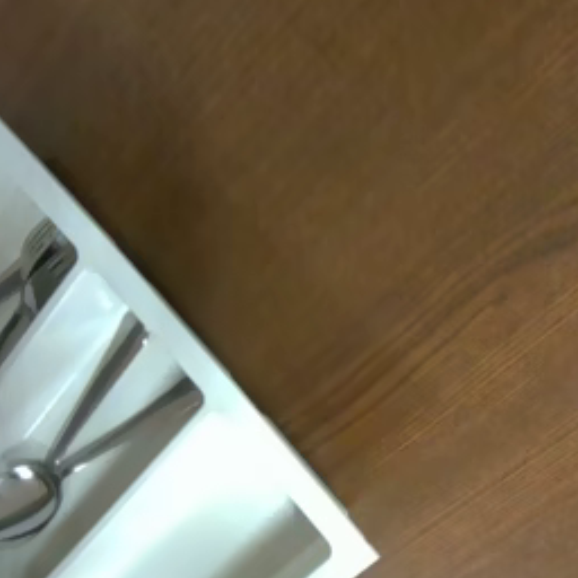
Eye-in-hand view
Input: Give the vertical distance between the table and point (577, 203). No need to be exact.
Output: It's 0 cm up.
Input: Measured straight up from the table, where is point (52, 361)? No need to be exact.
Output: Its height is 2 cm.
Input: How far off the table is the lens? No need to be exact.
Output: It's 37 cm up.
